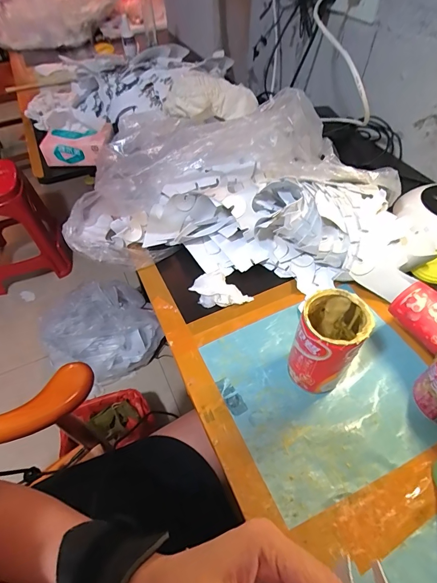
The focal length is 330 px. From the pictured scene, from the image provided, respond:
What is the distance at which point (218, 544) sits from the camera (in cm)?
19.7

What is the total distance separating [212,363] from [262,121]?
32.7cm

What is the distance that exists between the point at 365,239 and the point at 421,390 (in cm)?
19.7

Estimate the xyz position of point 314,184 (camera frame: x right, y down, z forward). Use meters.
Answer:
(0.136, -0.151, 0.473)

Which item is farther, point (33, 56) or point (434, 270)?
point (33, 56)

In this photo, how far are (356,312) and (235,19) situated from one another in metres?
0.84

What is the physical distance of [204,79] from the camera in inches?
21.41

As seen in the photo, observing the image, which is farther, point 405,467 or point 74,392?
point 74,392

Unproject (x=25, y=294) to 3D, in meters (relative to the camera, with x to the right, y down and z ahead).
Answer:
(-0.789, 0.014, 1.364)

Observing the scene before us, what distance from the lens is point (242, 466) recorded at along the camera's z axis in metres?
0.35

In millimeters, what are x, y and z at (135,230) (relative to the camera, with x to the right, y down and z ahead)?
(-135, -99, 545)

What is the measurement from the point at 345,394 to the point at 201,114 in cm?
50.0

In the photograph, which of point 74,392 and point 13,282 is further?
point 13,282

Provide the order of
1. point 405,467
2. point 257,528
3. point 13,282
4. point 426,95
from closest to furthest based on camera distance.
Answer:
point 257,528 → point 405,467 → point 426,95 → point 13,282

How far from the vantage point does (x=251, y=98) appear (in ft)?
1.91

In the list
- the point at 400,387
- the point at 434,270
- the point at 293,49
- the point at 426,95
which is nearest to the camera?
the point at 400,387

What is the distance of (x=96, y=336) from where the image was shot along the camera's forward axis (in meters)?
1.15

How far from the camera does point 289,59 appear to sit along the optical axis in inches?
31.04

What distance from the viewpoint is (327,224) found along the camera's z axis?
45.4 cm

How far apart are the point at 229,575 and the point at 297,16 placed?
2.908 feet

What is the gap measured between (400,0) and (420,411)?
24.89 inches

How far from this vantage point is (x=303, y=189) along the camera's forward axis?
0.46 meters

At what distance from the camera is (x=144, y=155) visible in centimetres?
46.5
